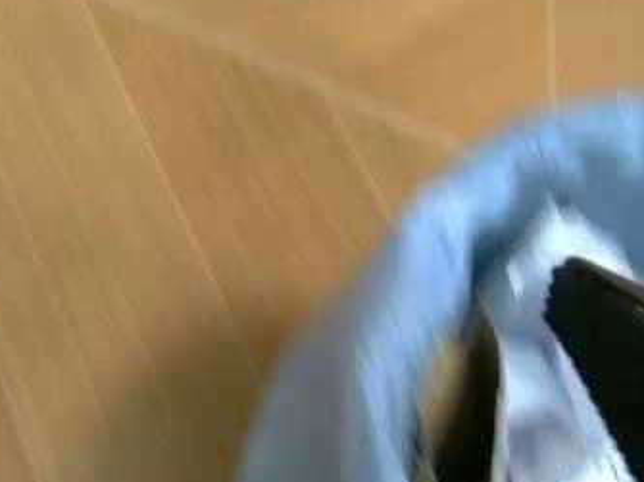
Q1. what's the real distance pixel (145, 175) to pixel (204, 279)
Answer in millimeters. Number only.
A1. 72

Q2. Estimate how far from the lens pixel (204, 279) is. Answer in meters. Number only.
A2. 0.422

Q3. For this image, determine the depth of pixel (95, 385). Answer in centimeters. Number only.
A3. 37.4

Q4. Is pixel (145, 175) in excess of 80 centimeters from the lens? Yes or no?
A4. no

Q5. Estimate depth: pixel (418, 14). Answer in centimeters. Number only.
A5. 57.1

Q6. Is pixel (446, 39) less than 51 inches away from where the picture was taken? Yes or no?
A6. yes

